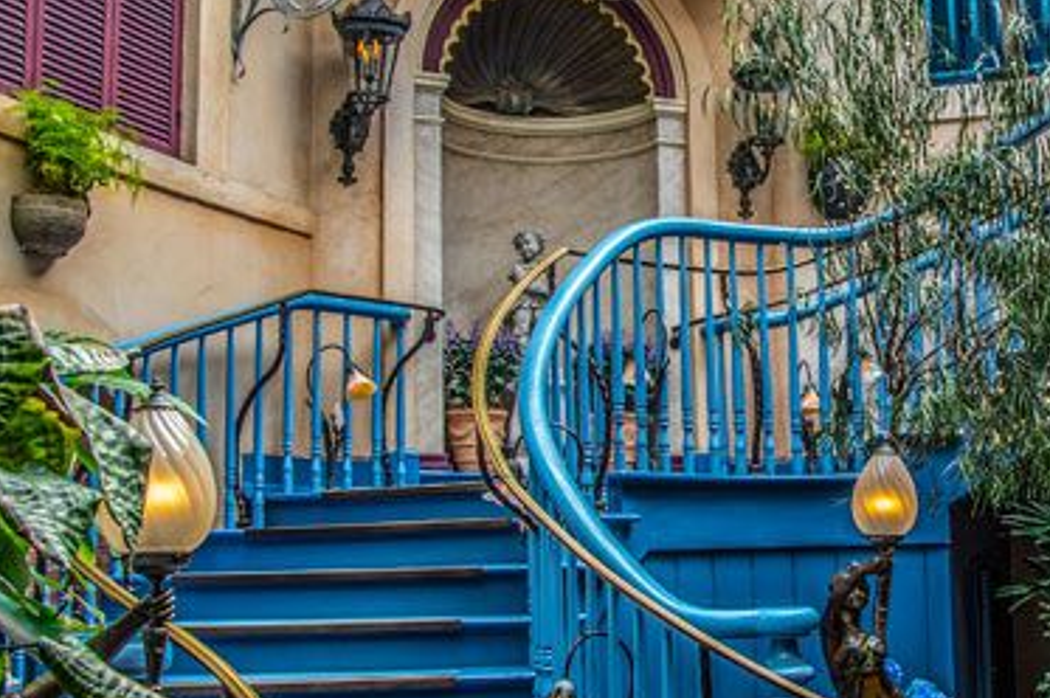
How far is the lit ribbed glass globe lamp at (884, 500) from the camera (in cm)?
487.1
